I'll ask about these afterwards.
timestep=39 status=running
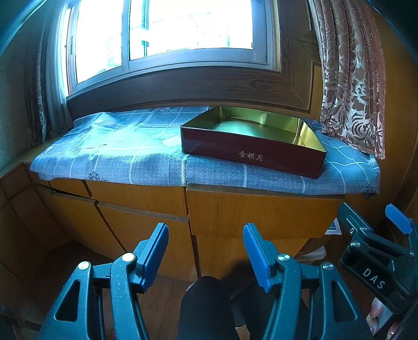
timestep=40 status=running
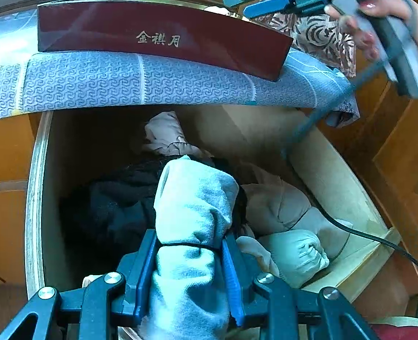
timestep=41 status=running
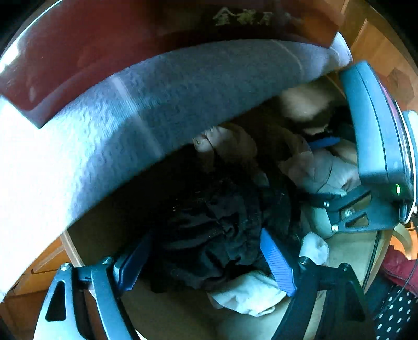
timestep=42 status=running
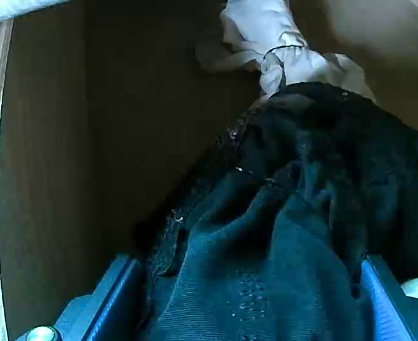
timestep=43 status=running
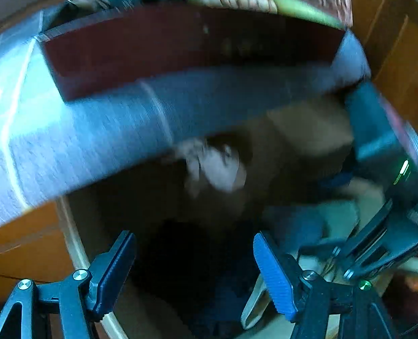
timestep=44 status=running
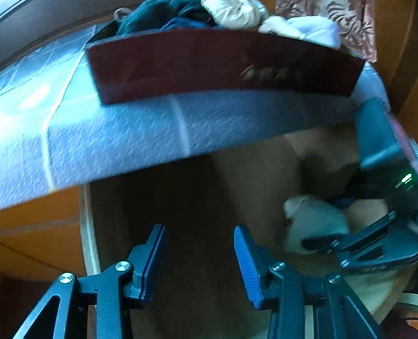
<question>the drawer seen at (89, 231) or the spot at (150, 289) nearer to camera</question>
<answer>the spot at (150, 289)</answer>
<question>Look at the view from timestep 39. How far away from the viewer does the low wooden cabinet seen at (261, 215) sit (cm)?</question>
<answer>28.4 centimeters</answer>
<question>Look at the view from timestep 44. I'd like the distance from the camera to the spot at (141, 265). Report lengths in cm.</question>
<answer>7.3 centimeters</answer>
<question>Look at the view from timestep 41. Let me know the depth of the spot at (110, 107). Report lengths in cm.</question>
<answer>6.3 centimeters</answer>
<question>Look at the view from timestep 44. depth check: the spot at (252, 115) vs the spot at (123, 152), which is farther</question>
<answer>the spot at (252, 115)</answer>
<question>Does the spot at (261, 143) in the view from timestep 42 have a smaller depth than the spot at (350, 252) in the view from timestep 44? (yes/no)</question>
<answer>yes</answer>
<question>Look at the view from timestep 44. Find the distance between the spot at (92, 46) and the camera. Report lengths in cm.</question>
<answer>9.5 centimeters</answer>
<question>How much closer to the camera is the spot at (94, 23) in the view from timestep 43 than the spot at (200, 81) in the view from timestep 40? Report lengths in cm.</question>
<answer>10.8 centimeters</answer>
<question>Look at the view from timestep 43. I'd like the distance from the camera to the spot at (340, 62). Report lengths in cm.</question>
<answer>20.7 centimeters</answer>
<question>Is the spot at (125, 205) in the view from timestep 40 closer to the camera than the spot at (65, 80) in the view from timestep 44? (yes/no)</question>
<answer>yes</answer>
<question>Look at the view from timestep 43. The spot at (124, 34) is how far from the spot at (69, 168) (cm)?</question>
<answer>8.1 centimeters</answer>
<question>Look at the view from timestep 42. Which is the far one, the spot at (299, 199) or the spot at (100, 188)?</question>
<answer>the spot at (100, 188)</answer>
